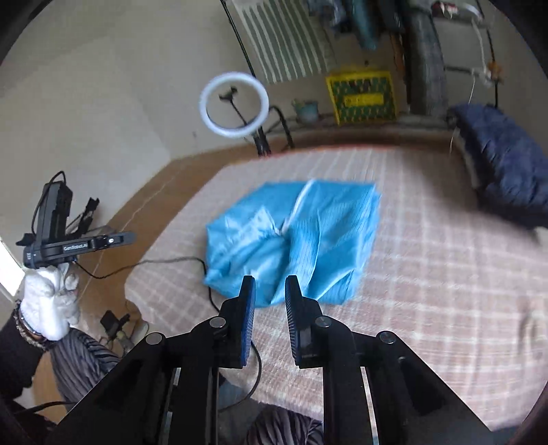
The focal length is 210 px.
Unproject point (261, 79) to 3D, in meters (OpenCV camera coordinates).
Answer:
(-0.057, -0.901, 1.053)

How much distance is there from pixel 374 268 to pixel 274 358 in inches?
7.69

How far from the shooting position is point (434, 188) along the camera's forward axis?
35.4cm

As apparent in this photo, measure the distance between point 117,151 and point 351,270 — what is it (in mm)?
2799

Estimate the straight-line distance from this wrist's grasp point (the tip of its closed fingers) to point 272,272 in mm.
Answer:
199

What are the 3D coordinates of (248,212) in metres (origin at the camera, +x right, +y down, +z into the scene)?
(-0.047, -0.033, 0.435)

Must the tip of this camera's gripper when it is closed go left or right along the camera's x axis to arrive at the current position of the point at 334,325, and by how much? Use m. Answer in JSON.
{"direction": "right", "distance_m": 0.024}

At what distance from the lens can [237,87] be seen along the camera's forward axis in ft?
4.855

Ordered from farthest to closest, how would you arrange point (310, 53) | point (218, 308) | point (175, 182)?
point (175, 182), point (310, 53), point (218, 308)

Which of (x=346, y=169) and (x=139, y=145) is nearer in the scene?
(x=346, y=169)

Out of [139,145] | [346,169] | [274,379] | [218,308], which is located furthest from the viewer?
[139,145]

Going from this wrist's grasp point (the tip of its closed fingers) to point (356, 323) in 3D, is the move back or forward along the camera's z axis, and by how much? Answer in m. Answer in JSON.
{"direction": "forward", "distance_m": 0.113}

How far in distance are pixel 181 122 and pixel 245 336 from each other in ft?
8.425

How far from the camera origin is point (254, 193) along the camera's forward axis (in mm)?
485

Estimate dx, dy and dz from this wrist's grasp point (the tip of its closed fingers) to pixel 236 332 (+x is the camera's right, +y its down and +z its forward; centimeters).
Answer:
(-1.5, 0.6, -5.3)

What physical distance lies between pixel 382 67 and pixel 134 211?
2.267 metres

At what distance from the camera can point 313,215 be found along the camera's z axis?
35.9 centimetres

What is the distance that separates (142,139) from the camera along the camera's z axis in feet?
7.314

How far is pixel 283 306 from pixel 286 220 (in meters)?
0.155

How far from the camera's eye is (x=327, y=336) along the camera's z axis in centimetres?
6.9

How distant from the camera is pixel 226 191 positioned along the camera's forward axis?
26.23 inches

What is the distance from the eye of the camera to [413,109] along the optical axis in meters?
0.638

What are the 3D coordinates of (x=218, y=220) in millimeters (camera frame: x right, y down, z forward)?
(-111, -16, 435)

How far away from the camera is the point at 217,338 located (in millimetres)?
72

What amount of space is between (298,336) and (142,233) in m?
1.576

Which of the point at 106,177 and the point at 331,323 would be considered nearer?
the point at 331,323

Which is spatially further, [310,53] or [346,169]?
[310,53]
